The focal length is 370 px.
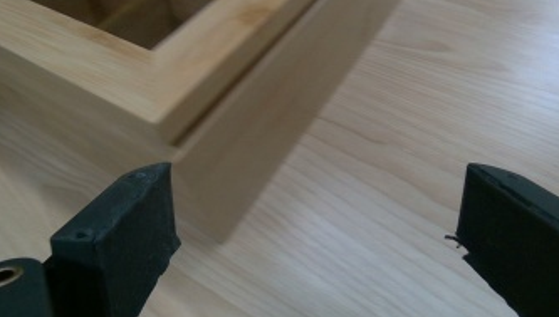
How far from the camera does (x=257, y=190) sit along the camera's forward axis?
0.191 meters

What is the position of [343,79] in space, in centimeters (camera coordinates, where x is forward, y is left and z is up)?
(23.6, -4.2, 5.1)

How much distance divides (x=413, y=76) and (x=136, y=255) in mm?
210

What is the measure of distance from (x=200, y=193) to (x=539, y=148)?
0.181m

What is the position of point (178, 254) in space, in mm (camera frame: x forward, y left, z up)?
(181, 49, -47)

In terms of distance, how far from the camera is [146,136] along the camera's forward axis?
4.95 inches

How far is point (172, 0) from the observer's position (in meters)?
0.185

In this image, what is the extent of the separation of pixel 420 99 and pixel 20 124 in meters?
0.256

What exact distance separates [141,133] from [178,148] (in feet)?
0.044

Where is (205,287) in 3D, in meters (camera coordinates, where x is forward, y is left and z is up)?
(0.170, 0.034, -0.060)

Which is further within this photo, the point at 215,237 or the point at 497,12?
the point at 497,12

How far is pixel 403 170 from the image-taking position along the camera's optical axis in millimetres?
196

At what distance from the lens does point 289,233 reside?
0.595ft

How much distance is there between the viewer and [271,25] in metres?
0.142

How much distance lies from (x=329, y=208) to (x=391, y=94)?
0.290 feet

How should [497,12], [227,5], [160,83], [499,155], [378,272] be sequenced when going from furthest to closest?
[497,12] → [499,155] → [378,272] → [227,5] → [160,83]

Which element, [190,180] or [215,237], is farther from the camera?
[215,237]

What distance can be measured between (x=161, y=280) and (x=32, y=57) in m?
0.109

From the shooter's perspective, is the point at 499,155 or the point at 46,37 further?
the point at 499,155

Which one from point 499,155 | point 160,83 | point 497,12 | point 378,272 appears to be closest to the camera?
point 160,83

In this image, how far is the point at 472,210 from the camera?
8.7 cm

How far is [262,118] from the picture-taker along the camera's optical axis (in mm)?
165

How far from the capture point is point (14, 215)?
20.3cm
